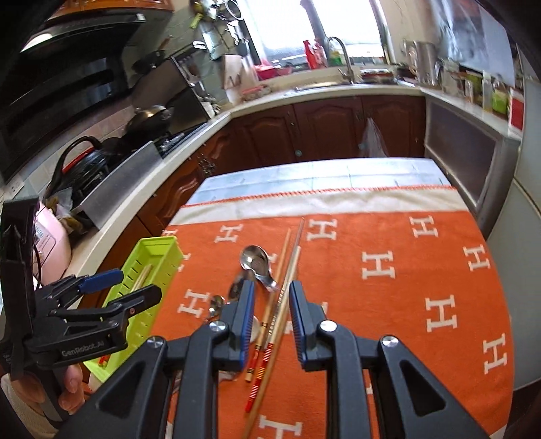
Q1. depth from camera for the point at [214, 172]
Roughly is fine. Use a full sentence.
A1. The point at [214, 172] appears at a camera distance of 0.87 m.

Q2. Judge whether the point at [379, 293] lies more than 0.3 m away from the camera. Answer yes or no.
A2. no

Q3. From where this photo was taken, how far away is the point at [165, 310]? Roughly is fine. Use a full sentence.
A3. The range from the camera to the point at [165, 310] is 0.29 m.

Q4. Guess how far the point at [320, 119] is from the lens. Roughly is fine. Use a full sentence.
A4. The picture puts the point at [320, 119] at a depth of 0.96 m.

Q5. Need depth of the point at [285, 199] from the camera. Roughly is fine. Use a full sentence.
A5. Measured from the camera, the point at [285, 199] is 0.42 m away.

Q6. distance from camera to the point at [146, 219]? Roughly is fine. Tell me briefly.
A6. The point at [146, 219] is at a depth of 0.53 m.

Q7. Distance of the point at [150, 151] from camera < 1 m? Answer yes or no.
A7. yes

